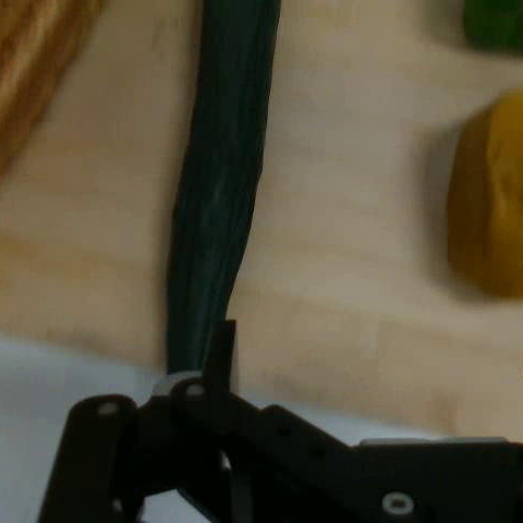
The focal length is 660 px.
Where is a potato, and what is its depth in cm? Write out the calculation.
Pixel: (520, 196)
Opposite edges: (520, 88), (520, 299)
Span in the image = 299 − 88 = 211 px
True span ≈ 9.3 cm
Depth = focal length × true span ÷ span in the image = 660 × 9.3 ÷ 211 = 29.1 cm
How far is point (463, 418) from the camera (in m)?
0.293
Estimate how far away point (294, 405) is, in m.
0.291
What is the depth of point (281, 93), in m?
0.331
